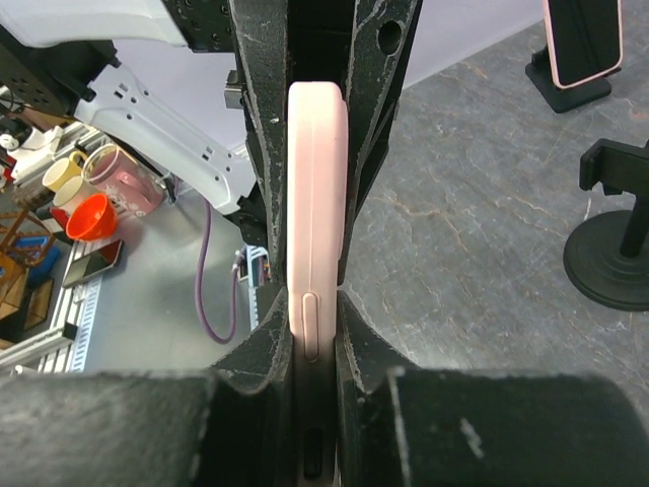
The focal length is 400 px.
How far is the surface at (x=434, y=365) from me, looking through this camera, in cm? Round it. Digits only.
44
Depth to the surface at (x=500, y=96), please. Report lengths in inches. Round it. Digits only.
23
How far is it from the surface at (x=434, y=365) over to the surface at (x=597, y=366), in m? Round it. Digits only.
0.15
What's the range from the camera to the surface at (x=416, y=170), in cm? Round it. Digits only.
59
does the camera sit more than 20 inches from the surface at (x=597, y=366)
no
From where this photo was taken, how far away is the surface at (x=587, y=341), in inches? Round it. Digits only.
15
